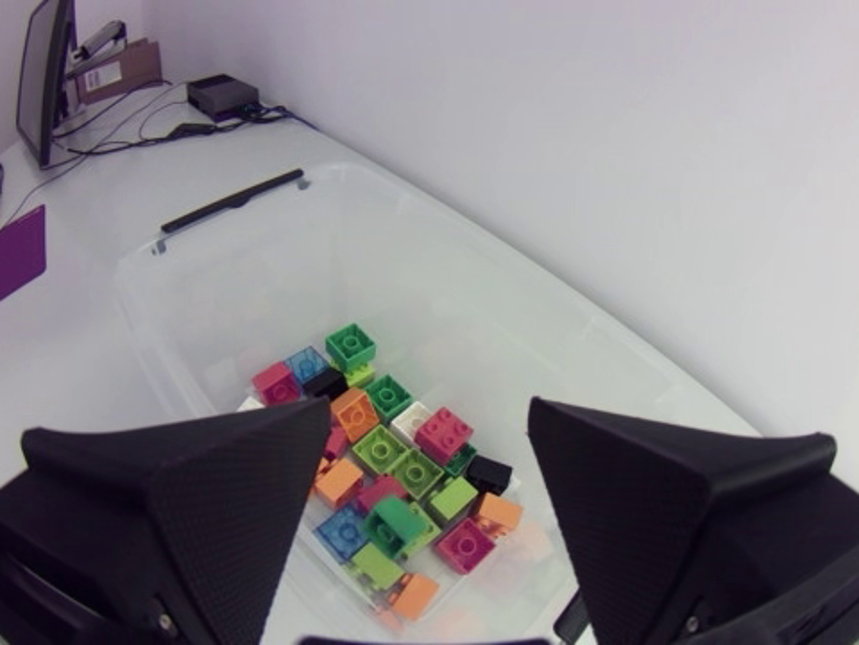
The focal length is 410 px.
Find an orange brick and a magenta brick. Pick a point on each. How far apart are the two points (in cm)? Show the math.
Orange brick: pixel (353, 411), depth: about 30.7 cm
Magenta brick: pixel (444, 432), depth: about 29.0 cm
Gap across the image: about 7.2 cm
Depth gap = 30.7 - 29.0 = 1.7 cm
Total distance = sqrt(gap across the image^2 + depth gap^2) = sqrt(7.2^2 + 1.7^2) = 7.4 cm
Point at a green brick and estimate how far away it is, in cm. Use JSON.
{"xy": [349, 346], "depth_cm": 34.3}
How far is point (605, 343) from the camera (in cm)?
20.2
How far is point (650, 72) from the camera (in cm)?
32.8
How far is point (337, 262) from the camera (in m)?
0.32
